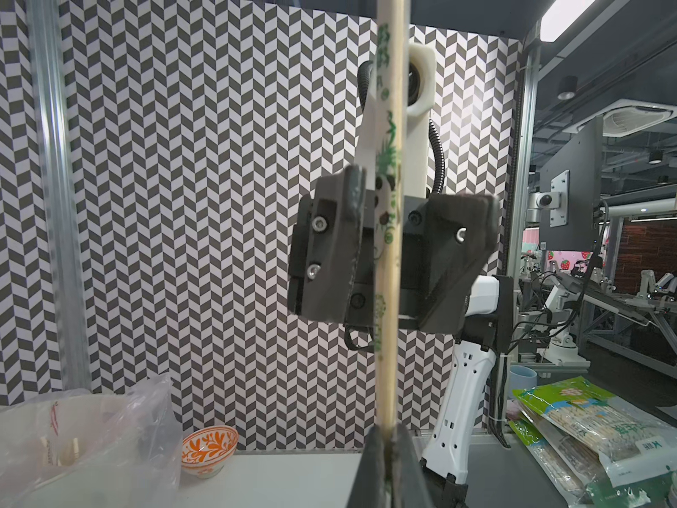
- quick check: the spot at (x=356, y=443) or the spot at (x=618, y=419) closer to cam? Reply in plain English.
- Of the spot at (x=356, y=443) and the spot at (x=618, y=419), the shallower in depth is the spot at (x=618, y=419).
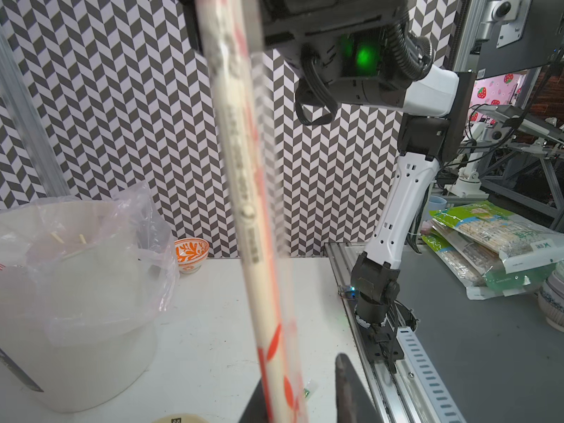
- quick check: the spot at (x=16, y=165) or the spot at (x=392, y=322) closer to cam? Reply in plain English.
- Of the spot at (x=16, y=165) and the spot at (x=392, y=322), the shallower in depth is the spot at (x=392, y=322).
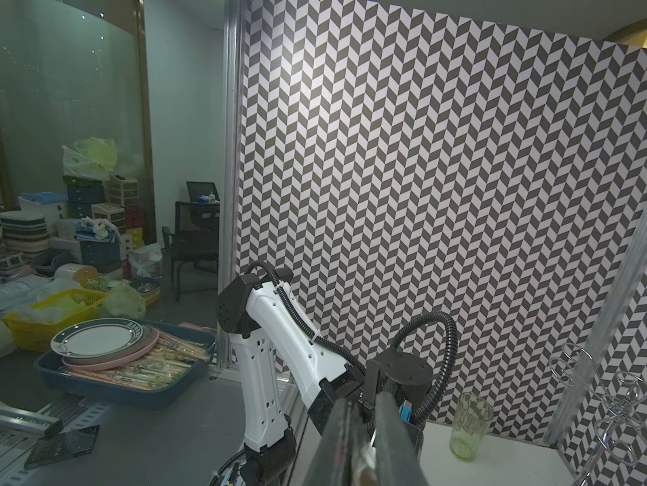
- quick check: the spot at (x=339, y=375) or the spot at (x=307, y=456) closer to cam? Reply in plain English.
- Of the spot at (x=339, y=375) and the spot at (x=307, y=456), the shallower in depth is the spot at (x=339, y=375).
